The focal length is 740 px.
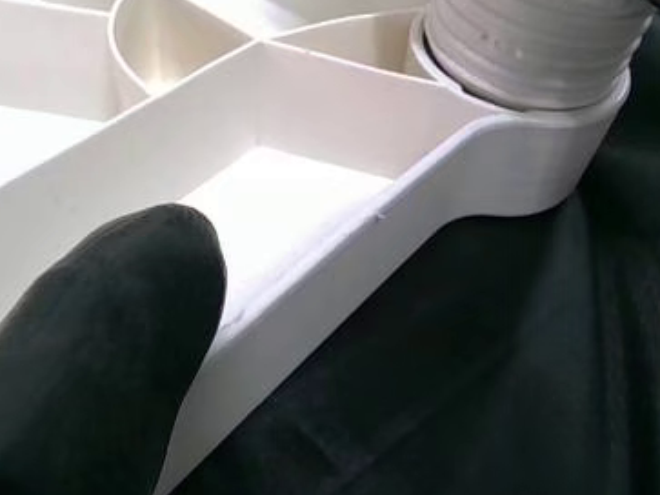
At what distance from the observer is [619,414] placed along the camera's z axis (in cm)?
19.3

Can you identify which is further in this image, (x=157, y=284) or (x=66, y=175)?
(x=66, y=175)

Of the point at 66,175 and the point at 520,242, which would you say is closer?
the point at 66,175

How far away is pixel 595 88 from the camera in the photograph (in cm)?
19.1

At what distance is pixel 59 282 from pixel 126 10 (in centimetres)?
14.2

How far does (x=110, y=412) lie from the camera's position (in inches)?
2.72

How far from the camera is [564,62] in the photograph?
0.179 m

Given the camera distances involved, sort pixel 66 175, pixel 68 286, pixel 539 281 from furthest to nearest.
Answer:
pixel 539 281 > pixel 66 175 > pixel 68 286

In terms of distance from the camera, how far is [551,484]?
0.593 ft

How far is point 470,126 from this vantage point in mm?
186

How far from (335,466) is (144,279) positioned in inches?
4.20

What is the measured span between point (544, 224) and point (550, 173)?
25 mm

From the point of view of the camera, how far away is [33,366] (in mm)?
64

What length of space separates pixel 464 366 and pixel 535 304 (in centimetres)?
3.2

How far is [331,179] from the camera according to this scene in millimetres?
193

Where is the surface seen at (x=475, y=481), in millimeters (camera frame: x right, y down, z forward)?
(35, 56, 180)

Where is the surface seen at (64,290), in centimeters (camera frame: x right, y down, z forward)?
(-2.5, 0.4, 7.2)

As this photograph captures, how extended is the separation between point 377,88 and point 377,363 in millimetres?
71

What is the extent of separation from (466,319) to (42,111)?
0.126 metres

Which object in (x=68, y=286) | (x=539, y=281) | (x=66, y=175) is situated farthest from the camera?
(x=539, y=281)

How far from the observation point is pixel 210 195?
0.183 m

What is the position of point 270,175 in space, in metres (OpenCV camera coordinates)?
(-0.015, -0.019, 0.192)
